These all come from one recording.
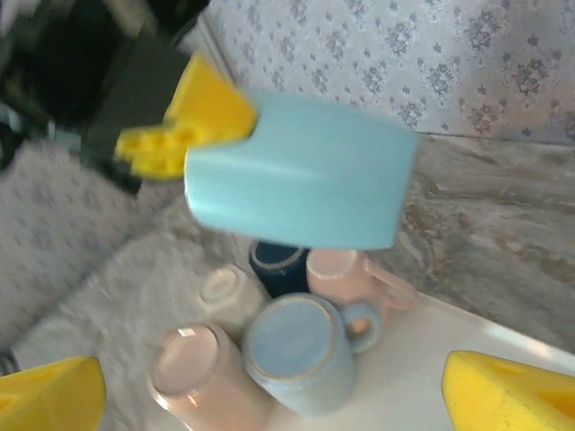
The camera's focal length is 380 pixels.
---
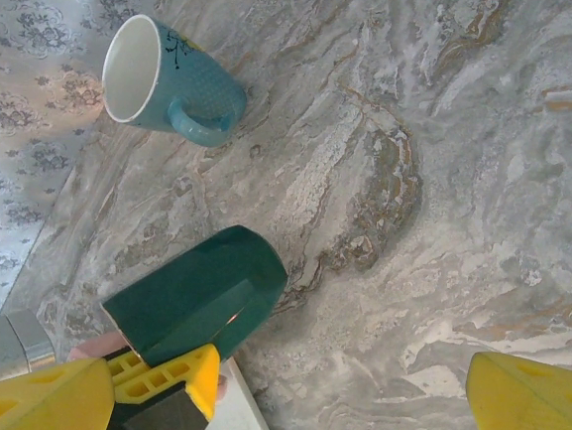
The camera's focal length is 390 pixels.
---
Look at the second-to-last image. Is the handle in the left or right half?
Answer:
right
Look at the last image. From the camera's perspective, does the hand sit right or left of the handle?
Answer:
right
